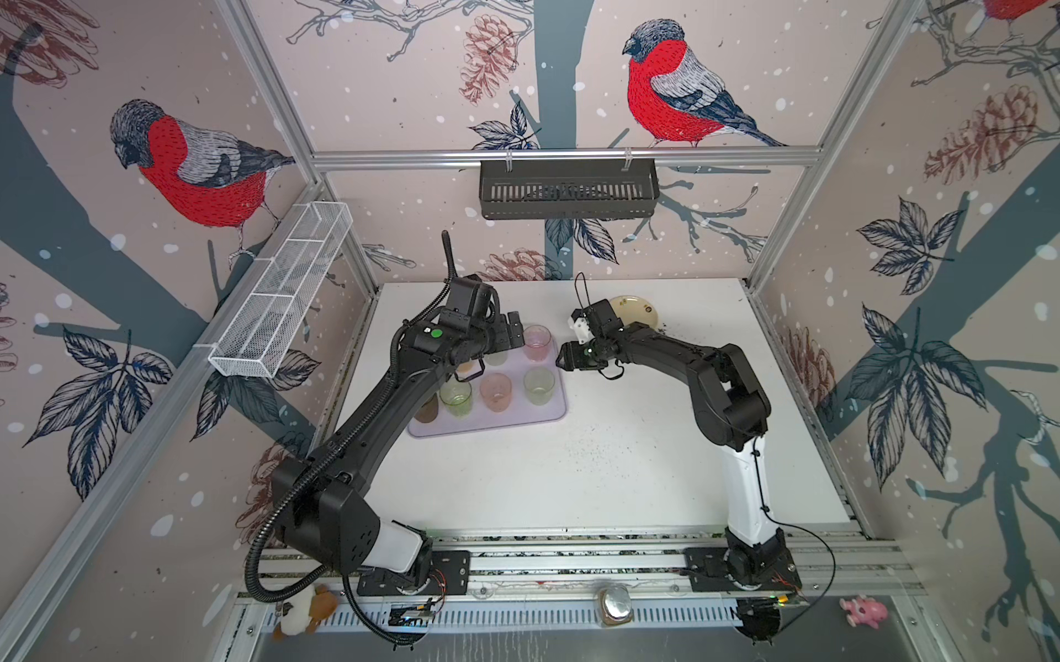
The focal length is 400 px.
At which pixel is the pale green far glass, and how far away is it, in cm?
(539, 383), 99.2 cm
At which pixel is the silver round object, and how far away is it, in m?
(613, 609), 0.620 m
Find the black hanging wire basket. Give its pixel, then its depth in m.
(542, 190), 1.074 m
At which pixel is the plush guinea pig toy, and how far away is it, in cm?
(302, 613), 68.5 cm
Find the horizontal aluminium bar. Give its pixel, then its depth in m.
(321, 158), 0.936 m
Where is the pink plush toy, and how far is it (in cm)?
(868, 610), 68.2 cm
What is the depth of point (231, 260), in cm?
73.8
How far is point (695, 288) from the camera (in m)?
1.227
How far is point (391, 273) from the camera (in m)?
1.245
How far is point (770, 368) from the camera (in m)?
1.042
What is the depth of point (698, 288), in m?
1.229
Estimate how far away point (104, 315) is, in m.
0.526
